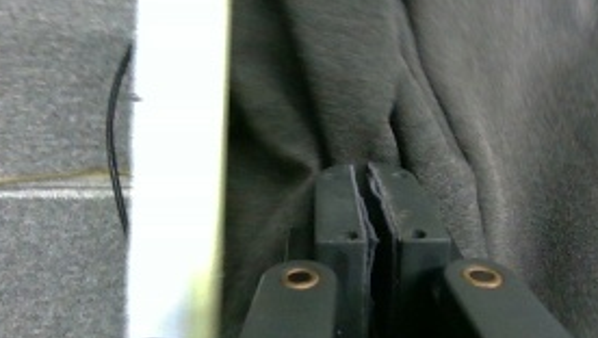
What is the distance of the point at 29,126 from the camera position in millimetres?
759

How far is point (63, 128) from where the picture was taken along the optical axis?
773 millimetres

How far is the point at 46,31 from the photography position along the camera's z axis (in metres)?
0.783

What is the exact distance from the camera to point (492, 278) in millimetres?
72

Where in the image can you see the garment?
(534,126)

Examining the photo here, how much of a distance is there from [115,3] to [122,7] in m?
0.013

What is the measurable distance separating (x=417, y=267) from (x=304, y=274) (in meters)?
0.019

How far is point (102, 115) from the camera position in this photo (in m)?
0.791

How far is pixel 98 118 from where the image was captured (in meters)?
0.789

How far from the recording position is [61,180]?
0.762 metres

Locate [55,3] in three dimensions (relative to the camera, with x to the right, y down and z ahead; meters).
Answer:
(-0.400, -0.273, 0.792)

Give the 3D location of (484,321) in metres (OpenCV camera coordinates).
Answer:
(0.025, 0.020, 0.061)

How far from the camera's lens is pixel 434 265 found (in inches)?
3.05
